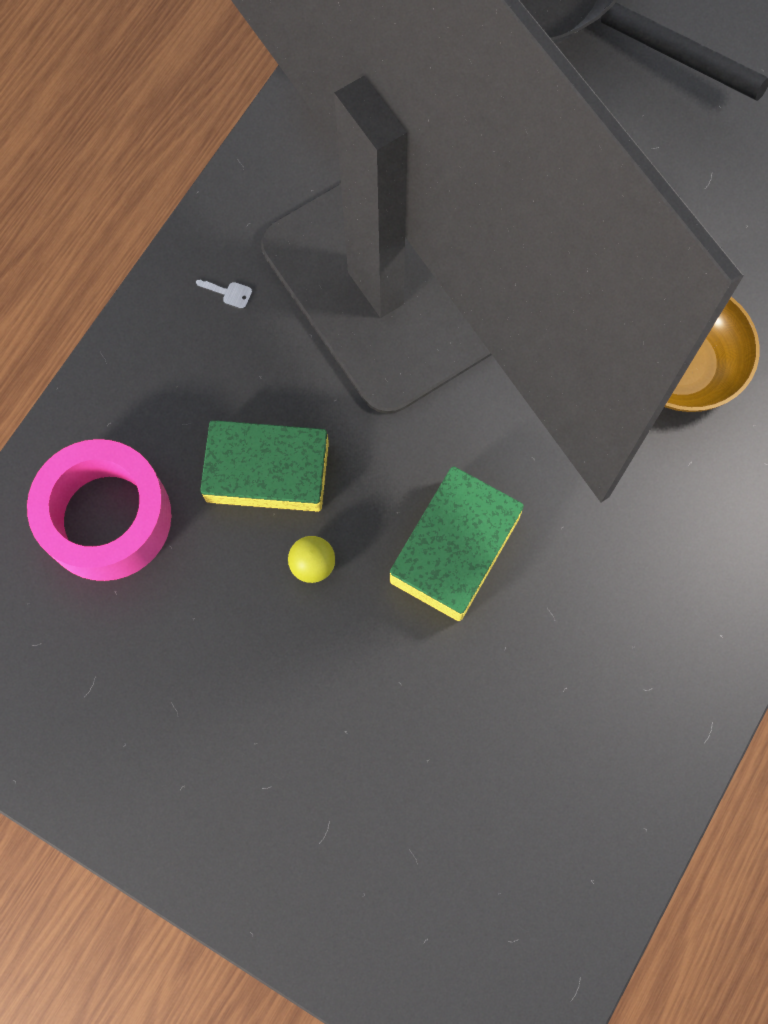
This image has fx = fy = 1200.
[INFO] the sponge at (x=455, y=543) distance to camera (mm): 999
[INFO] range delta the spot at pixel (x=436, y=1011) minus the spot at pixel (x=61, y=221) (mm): -1216
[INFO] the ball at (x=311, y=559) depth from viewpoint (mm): 995
